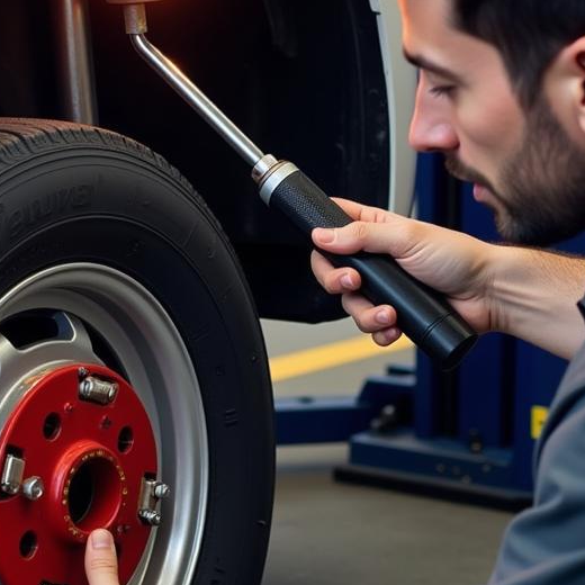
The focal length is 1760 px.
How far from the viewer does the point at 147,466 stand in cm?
187

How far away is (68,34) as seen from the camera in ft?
6.67

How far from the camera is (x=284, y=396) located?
12.6ft

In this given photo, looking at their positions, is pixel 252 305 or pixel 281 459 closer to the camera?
pixel 252 305

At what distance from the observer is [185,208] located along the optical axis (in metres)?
1.89

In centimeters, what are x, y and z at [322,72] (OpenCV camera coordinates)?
(4, -28, 228)

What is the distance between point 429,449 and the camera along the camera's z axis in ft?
10.8

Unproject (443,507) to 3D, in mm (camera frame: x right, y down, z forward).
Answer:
(276, 392, 3200)

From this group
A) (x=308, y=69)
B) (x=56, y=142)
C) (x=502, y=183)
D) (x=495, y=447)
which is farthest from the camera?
(x=495, y=447)

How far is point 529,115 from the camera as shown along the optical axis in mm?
1284

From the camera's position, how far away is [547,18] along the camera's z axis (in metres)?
1.23

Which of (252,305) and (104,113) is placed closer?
(252,305)

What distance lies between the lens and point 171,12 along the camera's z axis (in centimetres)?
233

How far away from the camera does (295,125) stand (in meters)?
2.32

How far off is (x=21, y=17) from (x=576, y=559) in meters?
1.29

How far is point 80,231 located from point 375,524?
1.45 m

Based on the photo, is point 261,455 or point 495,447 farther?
point 495,447

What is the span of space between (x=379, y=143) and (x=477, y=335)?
439 millimetres

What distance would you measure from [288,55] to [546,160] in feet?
3.32

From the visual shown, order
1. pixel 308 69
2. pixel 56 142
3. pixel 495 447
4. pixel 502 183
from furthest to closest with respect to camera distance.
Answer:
pixel 495 447 > pixel 308 69 > pixel 56 142 > pixel 502 183

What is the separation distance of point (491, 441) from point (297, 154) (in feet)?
3.60

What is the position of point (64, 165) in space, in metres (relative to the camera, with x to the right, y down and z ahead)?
(-0.23, -0.13, 1.74)

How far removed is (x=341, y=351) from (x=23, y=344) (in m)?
2.46
